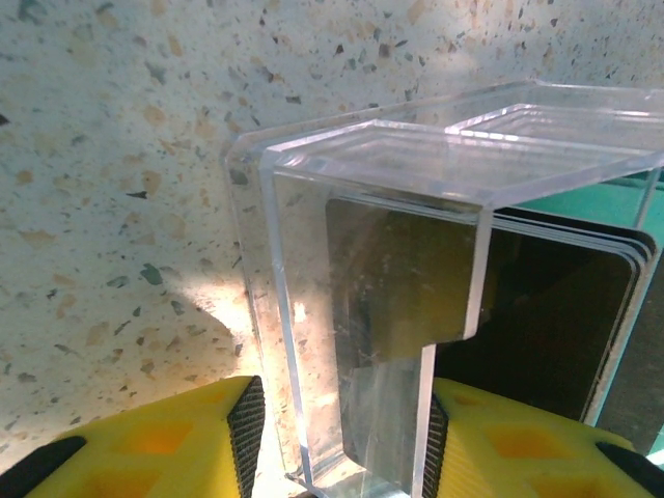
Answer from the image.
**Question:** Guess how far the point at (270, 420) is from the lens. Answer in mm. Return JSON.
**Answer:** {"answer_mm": 113}

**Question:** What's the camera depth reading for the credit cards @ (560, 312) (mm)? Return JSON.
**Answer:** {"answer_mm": 75}

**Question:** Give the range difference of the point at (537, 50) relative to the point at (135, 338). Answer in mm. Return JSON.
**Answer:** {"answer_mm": 34}

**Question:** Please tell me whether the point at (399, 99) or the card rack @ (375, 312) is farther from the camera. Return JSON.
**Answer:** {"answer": "point at (399, 99)"}

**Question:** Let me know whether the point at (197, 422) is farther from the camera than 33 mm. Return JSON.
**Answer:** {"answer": true}

